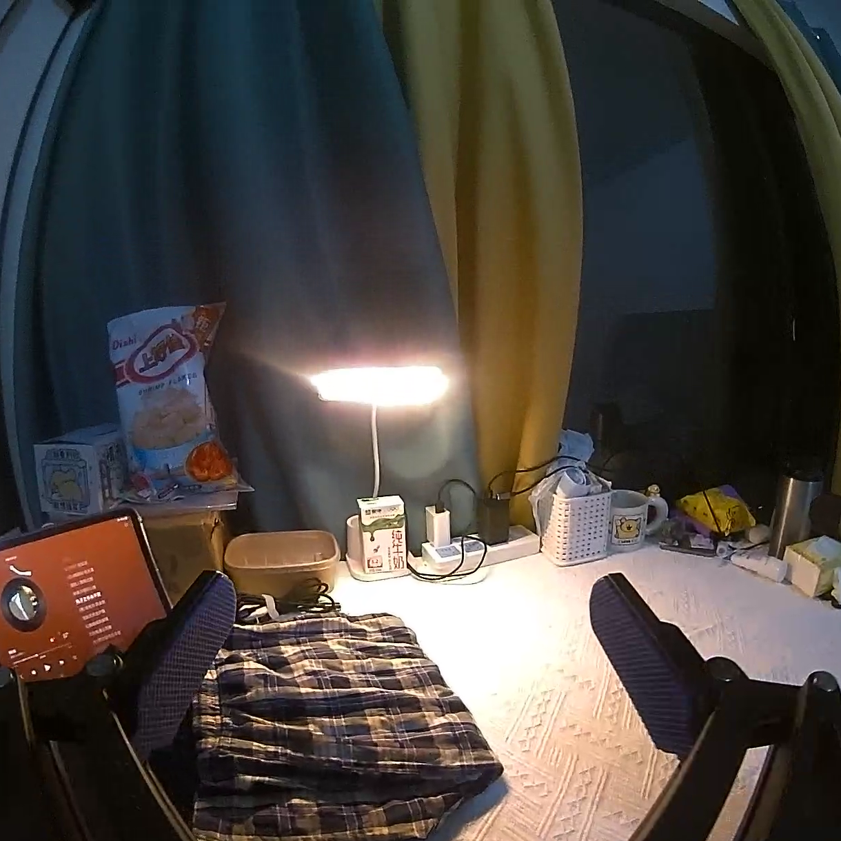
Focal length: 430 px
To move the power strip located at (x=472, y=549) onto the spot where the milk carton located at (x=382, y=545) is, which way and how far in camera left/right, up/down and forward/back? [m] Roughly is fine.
left: 0.14 meters, then up: 0.01 meters, then back: 0.04 meters

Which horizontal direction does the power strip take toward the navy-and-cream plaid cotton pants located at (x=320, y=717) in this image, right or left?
left

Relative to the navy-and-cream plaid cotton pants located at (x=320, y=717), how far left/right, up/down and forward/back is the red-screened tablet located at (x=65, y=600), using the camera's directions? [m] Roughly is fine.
left: 0.30 meters, then up: 0.06 meters, then forward: 0.03 meters

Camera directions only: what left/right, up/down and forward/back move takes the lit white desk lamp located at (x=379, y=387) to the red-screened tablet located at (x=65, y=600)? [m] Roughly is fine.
left: 0.33 meters, then down: 0.24 meters, then back: 0.20 meters

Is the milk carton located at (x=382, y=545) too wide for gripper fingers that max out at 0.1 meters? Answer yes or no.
no

